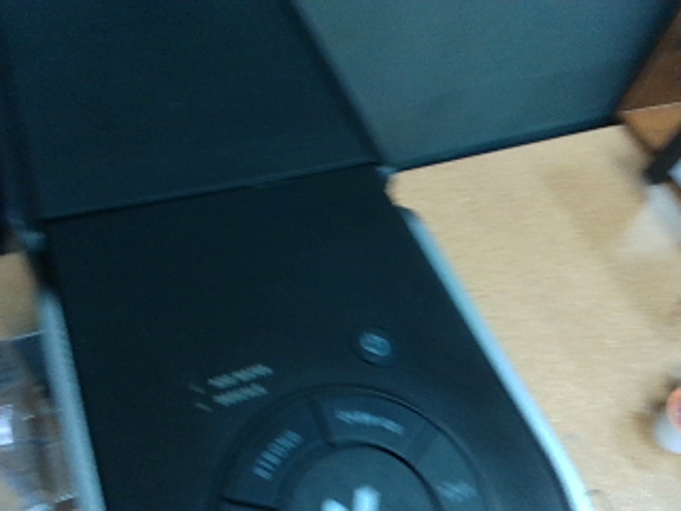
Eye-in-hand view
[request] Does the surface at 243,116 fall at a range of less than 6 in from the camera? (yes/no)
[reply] no
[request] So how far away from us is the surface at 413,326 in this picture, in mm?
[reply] 190
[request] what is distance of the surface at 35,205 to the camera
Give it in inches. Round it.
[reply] 8
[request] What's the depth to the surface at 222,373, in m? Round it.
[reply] 0.17
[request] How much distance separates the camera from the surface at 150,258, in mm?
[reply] 190
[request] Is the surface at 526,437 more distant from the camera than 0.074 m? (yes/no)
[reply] yes
